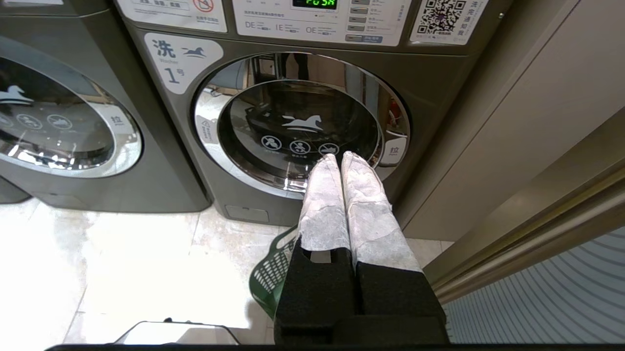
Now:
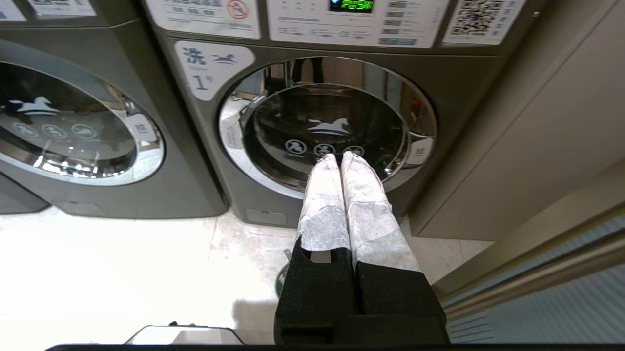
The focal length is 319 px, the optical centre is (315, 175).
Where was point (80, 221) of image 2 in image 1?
[61, 213]
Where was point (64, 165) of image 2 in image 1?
[41, 155]
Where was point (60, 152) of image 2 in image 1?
[35, 142]
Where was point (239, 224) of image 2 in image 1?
[222, 220]
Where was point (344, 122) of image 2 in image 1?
[318, 119]
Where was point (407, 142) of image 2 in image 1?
[381, 141]
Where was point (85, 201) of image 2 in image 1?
[66, 193]
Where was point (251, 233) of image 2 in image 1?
[233, 229]
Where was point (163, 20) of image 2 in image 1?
[130, 11]
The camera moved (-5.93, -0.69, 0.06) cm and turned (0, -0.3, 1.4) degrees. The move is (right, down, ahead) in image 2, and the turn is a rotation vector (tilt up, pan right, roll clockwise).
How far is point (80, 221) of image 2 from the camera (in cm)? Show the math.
Match in image 1: (61, 213)
Lens distortion: small
With the camera's turn undone = (61, 213) rotated by (0, 0.3, -1.4) degrees = (65, 219)
Parallax in x = 65 - 80 = -15 px
Pixels from centre = 65 - 315 = -250 px
Depth = (focal length * move right - pixels from centre * move ahead) / parallax = (319 * (-5.93) - (-250) * 0.06) / (-15) = (-1891.67 - (-15)) / (-15) = -1876.67 / (-15) = 125.1 cm
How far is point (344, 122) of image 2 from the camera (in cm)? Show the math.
Match in image 1: (318, 119)
Lens distortion: small
With the camera's turn undone = (318, 119) rotated by (0, 0.3, -1.4) degrees = (318, 119)
Parallax in x = 318 - 344 = -26 px
Pixels from centre = 318 - 315 = 3 px
Depth = (focal length * move right - pixels from centre * move ahead) / parallax = (319 * (-5.93) - 3 * 0.06) / (-26) = (-1891.67 - 0.18) / (-26) = -1891.85 / (-26) = 72.8 cm
